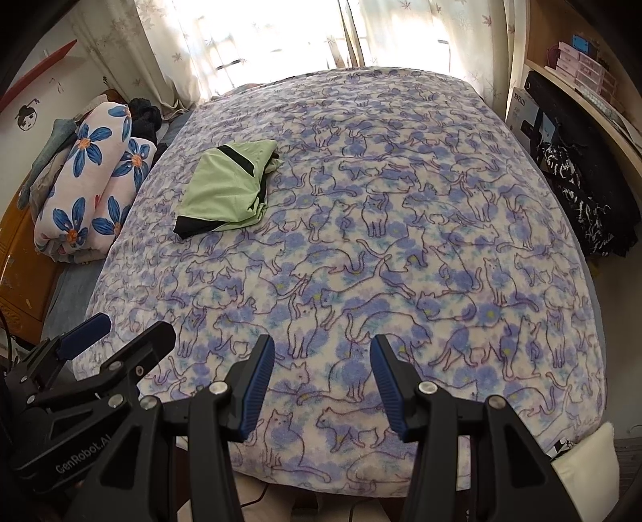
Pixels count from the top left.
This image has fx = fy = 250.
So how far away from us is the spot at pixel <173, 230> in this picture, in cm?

About 63 cm.

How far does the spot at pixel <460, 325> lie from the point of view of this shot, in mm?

About 370 mm.

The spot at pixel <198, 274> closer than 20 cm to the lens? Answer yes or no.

No.

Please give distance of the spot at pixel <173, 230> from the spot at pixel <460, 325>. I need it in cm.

About 76 cm.

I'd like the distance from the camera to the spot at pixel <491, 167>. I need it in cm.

About 49 cm.

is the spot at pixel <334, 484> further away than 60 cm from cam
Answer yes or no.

No.

